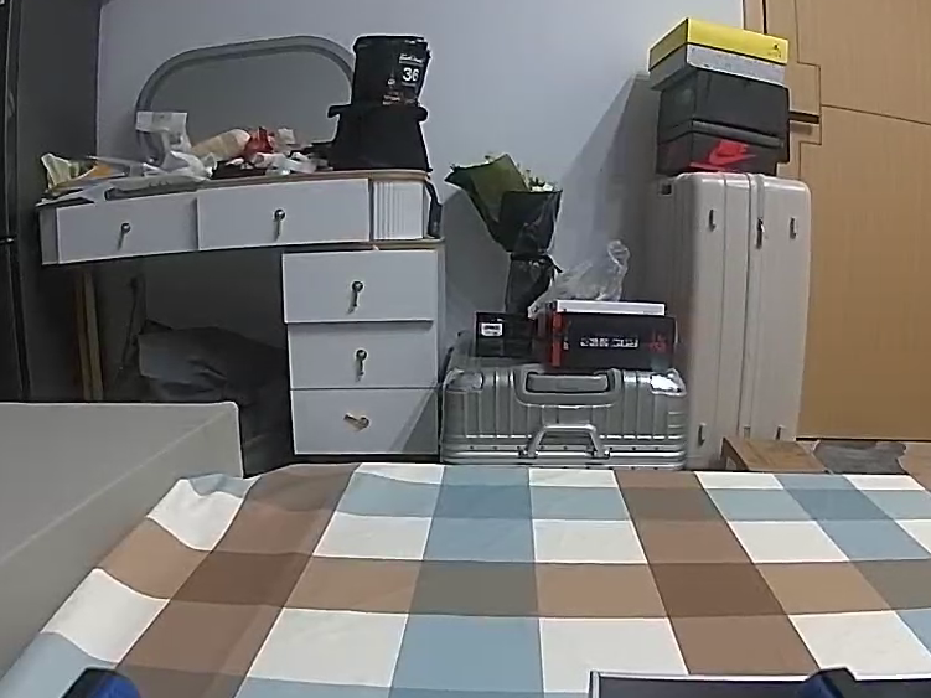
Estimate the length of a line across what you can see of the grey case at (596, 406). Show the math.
Actual size ≈ 47.1 cm
Edges: (440, 402), (685, 409)
Apparent size = sqrt((685 - 440)^2 + (409 - 402)^2) = 245 px
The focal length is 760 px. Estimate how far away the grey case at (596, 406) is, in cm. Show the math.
Distance from the camera = focal length * actual size / apparent size = 760 * 47.1 / 245 = 146.1 cm
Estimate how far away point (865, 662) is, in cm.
31.1
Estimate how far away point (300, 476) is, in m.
0.541
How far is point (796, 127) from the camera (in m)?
1.897
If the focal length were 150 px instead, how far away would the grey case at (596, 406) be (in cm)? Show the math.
Distance from the camera = focal length * actual size / apparent size = 150 * 47.1 / 245 = 28.8 cm
